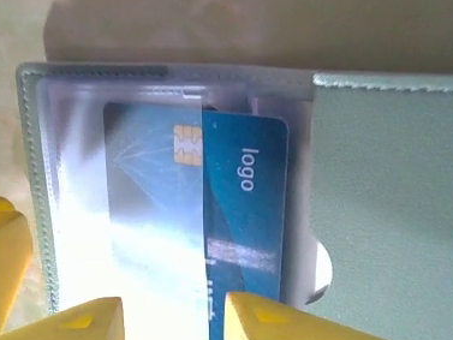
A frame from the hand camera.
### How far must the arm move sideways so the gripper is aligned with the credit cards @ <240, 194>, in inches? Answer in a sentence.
The left/right displacement of the credit cards @ <240, 194> relative to the tool tip is 0.7 inches right.

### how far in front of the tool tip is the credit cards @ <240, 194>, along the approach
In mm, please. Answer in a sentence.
The gripper's remaining advance to be level with the credit cards @ <240, 194> is 38 millimetres.

